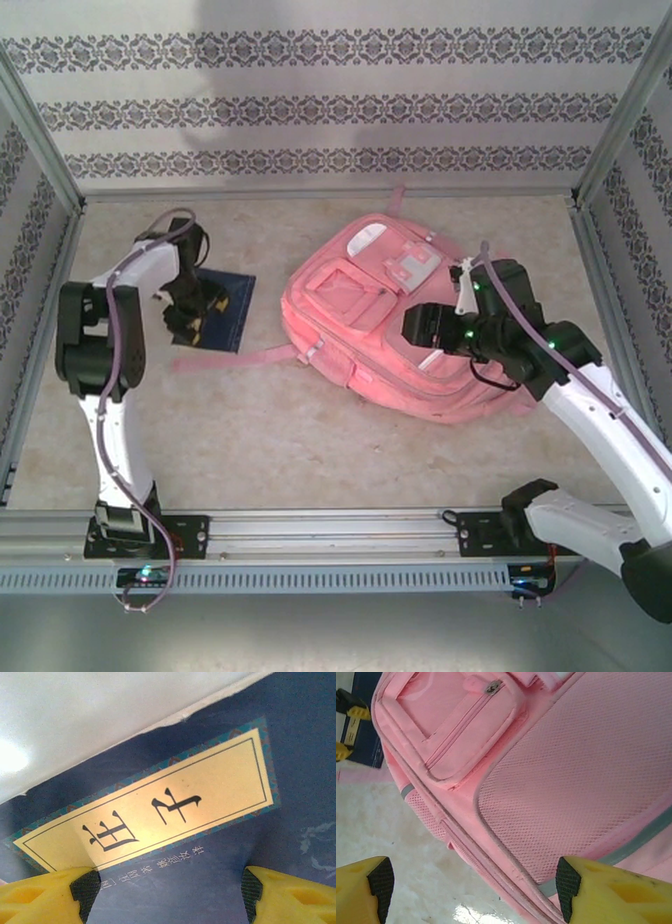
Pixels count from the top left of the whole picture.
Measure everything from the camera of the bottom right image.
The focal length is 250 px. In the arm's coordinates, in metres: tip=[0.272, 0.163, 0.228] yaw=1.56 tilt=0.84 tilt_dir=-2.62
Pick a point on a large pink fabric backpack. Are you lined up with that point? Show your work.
Large pink fabric backpack: pixel (588, 777)
Where the gripper would land if it went straight down: (540, 854)
Offset right in the image ≈ 0.035 m
Offset up in the image ≈ 0.049 m
Image right, in the arm's axes = (cos(yaw), sin(yaw)) = (cos(1.56), sin(1.56)) = (0.011, 1.000)
Image up, in the arm's axes = (-sin(yaw), cos(yaw)) = (-1.000, 0.011)
Move = offset right × image right + offset up × image up = 0.035 × (0.011, 1.000) + 0.049 × (-1.000, 0.011) = (-0.049, 0.036) m
New position = tip + move = (0.272, 0.163) + (-0.049, 0.036) = (0.223, 0.199) m
Length of the move = √((-0.049)² + 0.036²) = 0.061 m
Lined up (within 0.02 m)? 0.061 ≥ 0.02, so no
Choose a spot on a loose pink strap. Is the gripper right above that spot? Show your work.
Loose pink strap: pixel (359, 775)
Where the gripper would land if it went straight down: (540, 854)
Offset right in the image ≈ -0.367 m
Offset up in the image ≈ 0.124 m
Image right, in the arm's axes = (cos(yaw), sin(yaw)) = (cos(1.56), sin(1.56)) = (0.011, 1.000)
Image up, in the arm's axes = (-sin(yaw), cos(yaw)) = (-1.000, 0.011)
Move = offset right × image right + offset up × image up = -0.367 × (0.011, 1.000) + 0.124 × (-1.000, 0.011) = (-0.128, -0.366) m
New position = tip + move = (0.272, 0.163) + (-0.128, -0.366) = (0.144, -0.203) m
Length of the move = √((-0.128)² + (-0.366)²) = 0.388 m
Lined up (within 0.02 m)? 0.388 ≥ 0.02, so no
